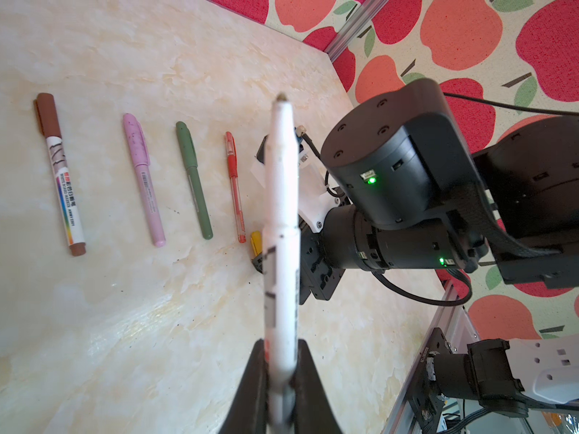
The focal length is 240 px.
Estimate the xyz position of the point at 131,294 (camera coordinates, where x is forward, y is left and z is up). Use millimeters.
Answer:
(207, 138, -63)

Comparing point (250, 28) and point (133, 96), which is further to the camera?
point (250, 28)

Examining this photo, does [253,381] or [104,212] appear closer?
[253,381]

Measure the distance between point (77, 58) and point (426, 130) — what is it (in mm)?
339

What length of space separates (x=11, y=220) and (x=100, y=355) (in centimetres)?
11.6

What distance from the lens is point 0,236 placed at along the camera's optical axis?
0.547ft

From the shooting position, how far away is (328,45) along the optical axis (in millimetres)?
755

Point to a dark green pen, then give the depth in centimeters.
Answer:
[194, 180], 27.5 centimeters

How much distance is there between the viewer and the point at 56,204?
0.194m

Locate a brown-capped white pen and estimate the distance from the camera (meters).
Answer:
(61, 180), 0.194 meters

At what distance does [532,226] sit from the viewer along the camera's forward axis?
0.437 ft

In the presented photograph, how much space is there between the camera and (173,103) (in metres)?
0.305

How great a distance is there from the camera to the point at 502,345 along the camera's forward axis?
0.378 m

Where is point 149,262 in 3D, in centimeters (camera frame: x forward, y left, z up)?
(22.4, 13.3, -4.0)

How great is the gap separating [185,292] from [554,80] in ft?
2.492

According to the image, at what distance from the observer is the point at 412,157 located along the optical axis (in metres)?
0.125

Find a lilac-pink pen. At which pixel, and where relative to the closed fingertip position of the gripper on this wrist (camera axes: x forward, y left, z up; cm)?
(143, 180), offset (14.2, 14.2, 8.3)

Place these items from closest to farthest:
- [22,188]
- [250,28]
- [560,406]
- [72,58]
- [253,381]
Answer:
1. [253,381]
2. [22,188]
3. [72,58]
4. [560,406]
5. [250,28]

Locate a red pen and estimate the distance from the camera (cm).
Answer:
(235,188), 31.4 cm

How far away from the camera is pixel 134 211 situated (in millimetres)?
231

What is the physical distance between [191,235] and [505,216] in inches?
10.22
